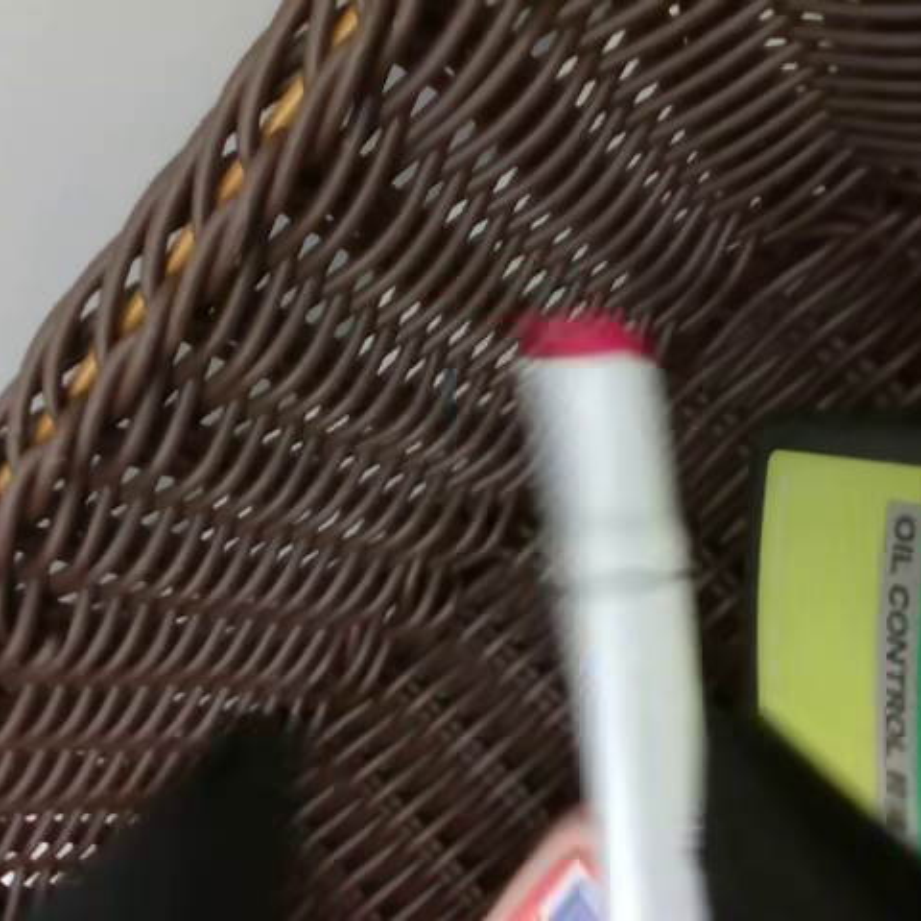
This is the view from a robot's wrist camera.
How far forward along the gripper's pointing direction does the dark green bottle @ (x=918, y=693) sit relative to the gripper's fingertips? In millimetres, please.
10 millimetres

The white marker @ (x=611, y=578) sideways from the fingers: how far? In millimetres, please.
right by 19 millimetres

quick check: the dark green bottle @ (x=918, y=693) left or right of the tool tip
right

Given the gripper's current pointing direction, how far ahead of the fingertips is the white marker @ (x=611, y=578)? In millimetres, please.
55 millimetres

